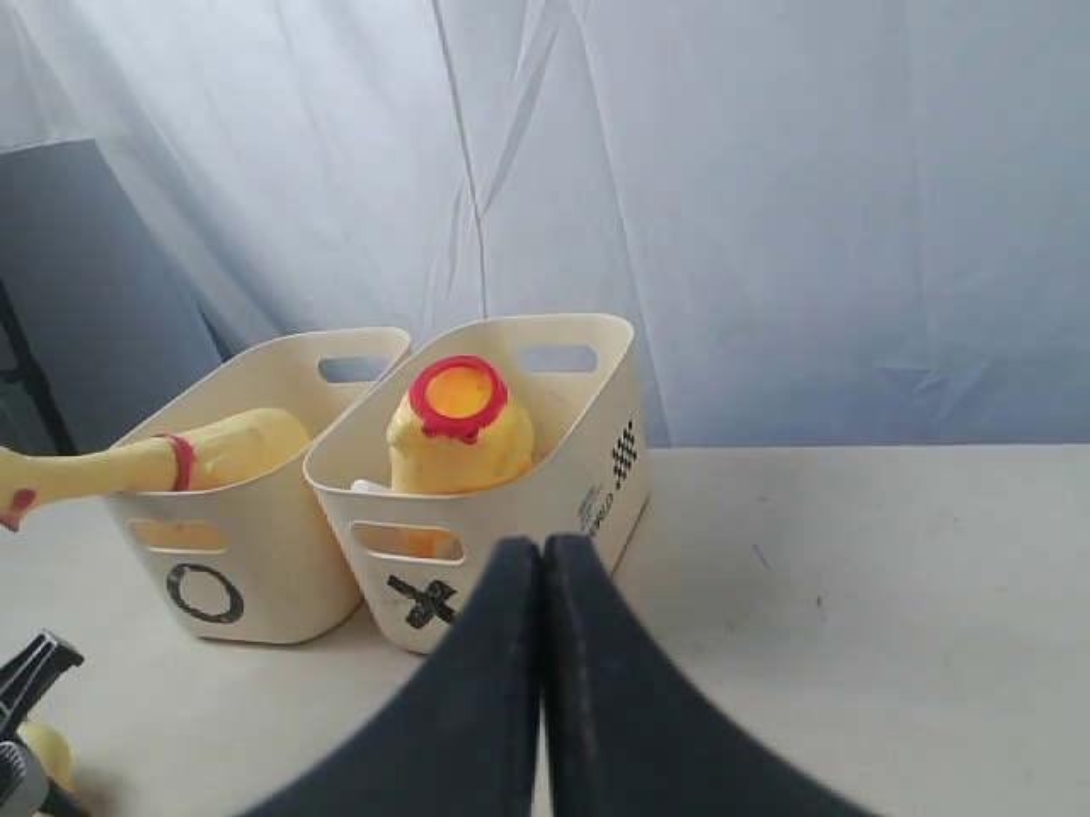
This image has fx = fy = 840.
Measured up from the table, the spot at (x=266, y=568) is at 3.0 inches.
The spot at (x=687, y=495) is 0.0 inches above the table.
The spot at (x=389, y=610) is 1.7 inches above the table.
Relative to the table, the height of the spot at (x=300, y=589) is 2.0 inches.
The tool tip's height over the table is 12.1 inches.
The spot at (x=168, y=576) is 2.7 inches above the table.
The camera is 15.2 inches above the table.
